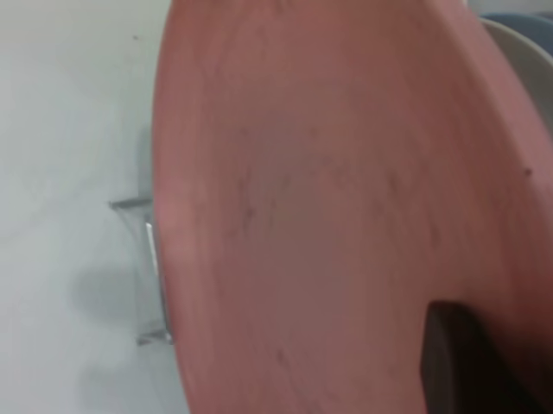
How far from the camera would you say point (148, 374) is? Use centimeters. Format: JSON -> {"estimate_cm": 34.0}
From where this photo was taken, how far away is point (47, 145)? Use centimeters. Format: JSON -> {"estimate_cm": 33.0}
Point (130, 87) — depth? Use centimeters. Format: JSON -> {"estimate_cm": 35.3}
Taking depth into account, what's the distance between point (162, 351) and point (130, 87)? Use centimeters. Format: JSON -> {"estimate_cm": 17.6}
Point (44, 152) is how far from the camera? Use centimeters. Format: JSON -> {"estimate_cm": 32.9}
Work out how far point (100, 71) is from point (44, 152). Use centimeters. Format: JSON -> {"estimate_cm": 6.5}
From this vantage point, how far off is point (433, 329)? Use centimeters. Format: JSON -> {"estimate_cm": 11.7}
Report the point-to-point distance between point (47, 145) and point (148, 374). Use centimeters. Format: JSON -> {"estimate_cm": 15.9}
